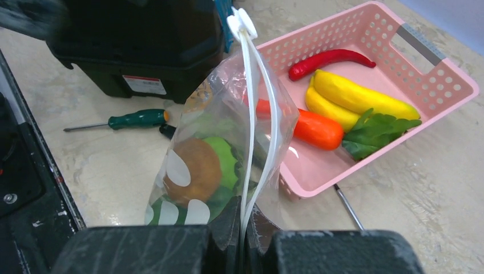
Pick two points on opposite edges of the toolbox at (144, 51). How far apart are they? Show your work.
Real size ≈ 20.6 cm
Opposite edges: (51, 51), (222, 51)
Size in pixels = 222 − 51 = 171 px
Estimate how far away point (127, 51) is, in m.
0.29
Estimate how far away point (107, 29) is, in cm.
26.9
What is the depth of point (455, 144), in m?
0.38
